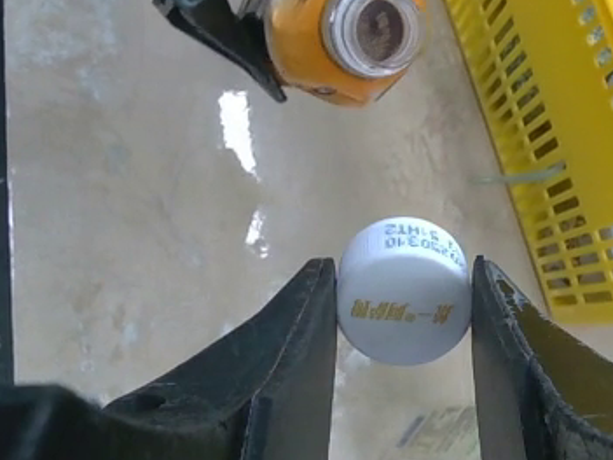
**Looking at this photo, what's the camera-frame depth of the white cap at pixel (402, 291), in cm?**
The white cap at pixel (402, 291) sits about 14.1 cm away.

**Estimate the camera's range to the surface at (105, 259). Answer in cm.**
Roughly 52.1 cm from the viewpoint.

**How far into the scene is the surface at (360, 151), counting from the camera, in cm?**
58.5 cm or so.

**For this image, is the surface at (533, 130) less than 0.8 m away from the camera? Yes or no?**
yes

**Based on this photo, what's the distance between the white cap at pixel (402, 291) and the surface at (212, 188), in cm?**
Estimated: 42.1 cm.

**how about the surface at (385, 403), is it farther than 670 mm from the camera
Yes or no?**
no

